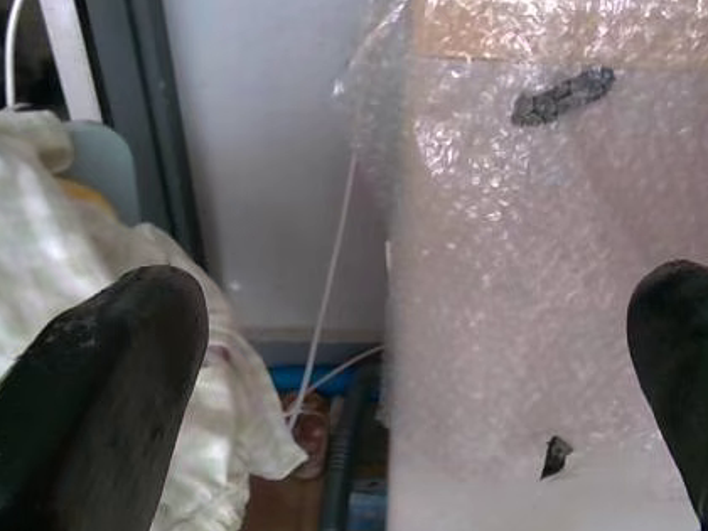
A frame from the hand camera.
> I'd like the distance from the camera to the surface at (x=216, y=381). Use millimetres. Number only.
402
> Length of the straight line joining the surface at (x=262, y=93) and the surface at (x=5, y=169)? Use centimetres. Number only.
60.5
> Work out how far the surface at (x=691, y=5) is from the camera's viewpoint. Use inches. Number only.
12.4
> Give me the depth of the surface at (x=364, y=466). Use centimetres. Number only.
102.8
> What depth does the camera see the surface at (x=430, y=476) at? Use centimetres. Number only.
57.2
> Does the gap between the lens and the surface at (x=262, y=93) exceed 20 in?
Yes
